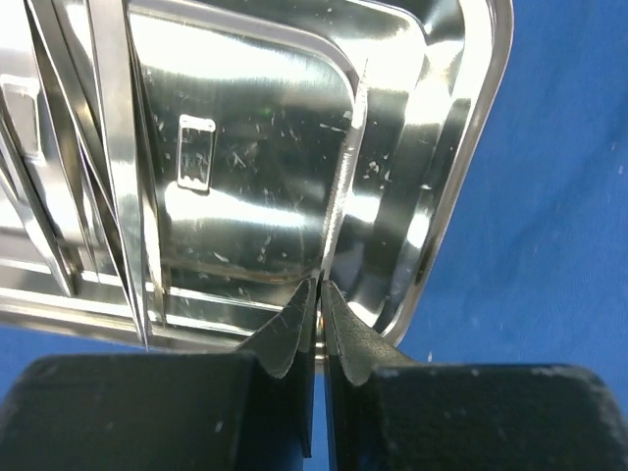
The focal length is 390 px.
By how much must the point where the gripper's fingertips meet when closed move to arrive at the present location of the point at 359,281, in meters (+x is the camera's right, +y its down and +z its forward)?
(0.017, -0.001, 0.012)

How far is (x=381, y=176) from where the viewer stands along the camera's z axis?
142 millimetres

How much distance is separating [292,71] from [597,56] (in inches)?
3.98

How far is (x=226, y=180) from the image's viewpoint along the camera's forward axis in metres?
0.144

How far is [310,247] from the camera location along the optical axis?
155 mm

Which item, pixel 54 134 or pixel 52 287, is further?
pixel 52 287

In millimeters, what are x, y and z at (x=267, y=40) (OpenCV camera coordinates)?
(-17, -64, 123)

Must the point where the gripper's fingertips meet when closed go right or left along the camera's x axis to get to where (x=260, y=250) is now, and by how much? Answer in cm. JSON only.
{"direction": "left", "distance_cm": 2.3}

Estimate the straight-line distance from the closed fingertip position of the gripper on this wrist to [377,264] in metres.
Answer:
0.027

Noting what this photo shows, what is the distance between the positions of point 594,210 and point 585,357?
76 mm

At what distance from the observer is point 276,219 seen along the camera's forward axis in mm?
150

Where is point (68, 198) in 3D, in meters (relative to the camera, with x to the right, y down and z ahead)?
(-0.098, -0.017, 0.147)

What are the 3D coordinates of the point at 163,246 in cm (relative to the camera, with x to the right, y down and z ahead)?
(-6.4, 0.2, 15.6)

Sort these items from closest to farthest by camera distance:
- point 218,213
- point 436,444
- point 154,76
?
point 436,444 → point 154,76 → point 218,213

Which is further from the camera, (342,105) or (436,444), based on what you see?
(342,105)

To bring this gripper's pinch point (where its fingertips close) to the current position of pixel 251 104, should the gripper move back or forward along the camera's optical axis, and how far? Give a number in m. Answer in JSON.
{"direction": "back", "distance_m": 0.018}

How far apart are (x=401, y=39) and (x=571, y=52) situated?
0.188ft

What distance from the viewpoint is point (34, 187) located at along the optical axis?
145 millimetres

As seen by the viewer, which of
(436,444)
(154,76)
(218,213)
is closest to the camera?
(436,444)

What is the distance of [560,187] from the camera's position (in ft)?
0.478

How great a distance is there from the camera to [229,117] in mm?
133

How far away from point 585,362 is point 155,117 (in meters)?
0.215

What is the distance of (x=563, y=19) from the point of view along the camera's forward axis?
122mm

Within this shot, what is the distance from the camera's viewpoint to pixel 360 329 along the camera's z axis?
0.308ft

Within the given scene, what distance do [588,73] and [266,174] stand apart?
0.116 metres
